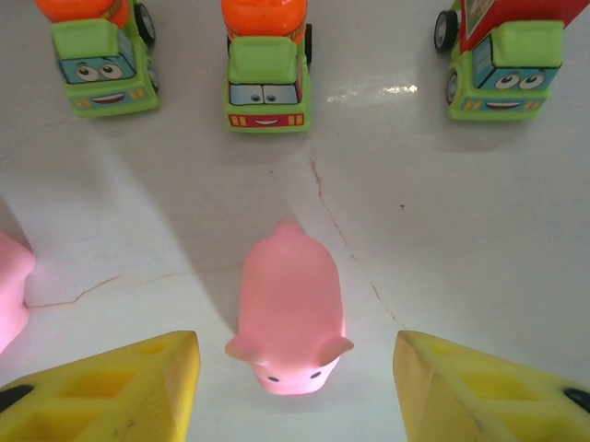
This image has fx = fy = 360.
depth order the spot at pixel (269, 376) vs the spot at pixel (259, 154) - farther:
spot at pixel (259, 154)
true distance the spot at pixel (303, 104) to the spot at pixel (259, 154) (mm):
25
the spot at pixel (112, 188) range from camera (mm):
131
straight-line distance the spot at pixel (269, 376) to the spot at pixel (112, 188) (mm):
87
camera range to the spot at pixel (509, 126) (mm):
128
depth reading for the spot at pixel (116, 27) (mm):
114
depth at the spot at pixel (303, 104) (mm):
115
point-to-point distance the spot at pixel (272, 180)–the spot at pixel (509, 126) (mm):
86
